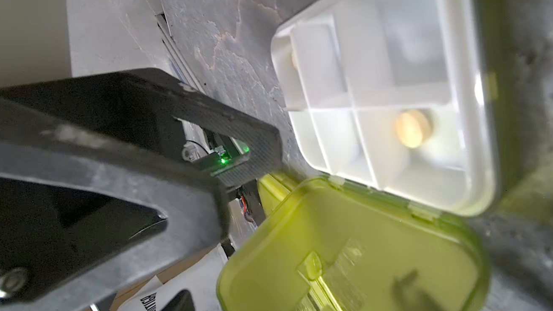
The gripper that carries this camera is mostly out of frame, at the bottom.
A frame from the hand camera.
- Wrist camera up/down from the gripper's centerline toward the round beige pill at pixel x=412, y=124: up
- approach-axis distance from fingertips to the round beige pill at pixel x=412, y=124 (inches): 0.5
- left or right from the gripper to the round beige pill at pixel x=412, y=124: right
